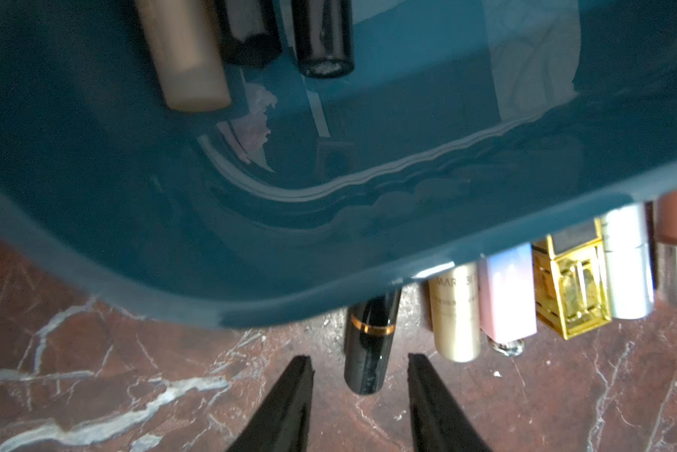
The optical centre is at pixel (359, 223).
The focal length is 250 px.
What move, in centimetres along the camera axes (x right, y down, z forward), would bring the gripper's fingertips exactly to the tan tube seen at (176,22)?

(-5.6, -10.9, -1.7)

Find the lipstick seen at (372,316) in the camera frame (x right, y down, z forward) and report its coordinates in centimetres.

(0.5, 3.5, 10.5)

